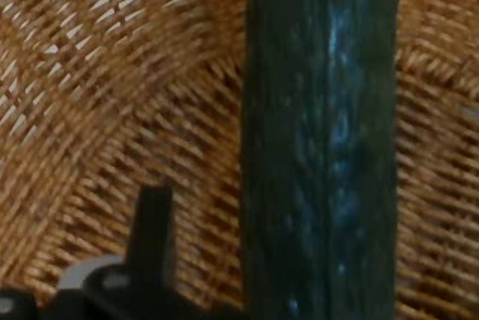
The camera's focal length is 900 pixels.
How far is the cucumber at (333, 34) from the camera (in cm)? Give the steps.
Real size ≈ 3.7 cm
Endpoints: (247, 32), (396, 36)
Apparent size = √((396 − 247)² + (36 − 32)²) = 149 px
Depth = focal length × real size / apparent size = 900 × 3.7 / 149 = 22.3 cm
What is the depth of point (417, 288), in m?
0.263
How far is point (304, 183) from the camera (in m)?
0.210
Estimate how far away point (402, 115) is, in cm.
28.7
